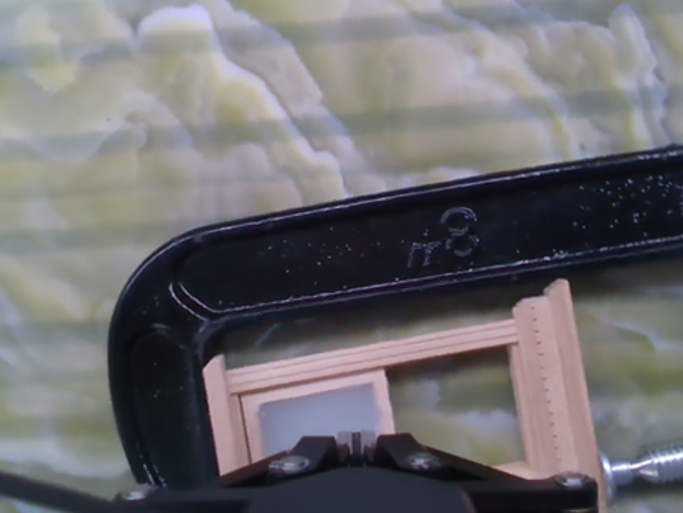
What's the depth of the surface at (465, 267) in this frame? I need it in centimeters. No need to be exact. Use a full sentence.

The surface at (465, 267) sits 28 cm from the camera.

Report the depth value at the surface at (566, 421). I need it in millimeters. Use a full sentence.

From the lens, the surface at (566, 421) is about 265 mm away.

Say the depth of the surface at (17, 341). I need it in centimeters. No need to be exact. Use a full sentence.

The camera is separated from the surface at (17, 341) by 30 cm.

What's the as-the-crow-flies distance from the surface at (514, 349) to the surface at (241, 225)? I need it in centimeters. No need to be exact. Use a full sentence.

As the crow flies, the surface at (514, 349) to the surface at (241, 225) is 12 cm.

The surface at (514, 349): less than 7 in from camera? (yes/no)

No.

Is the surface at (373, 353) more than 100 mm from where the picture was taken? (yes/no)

Yes.

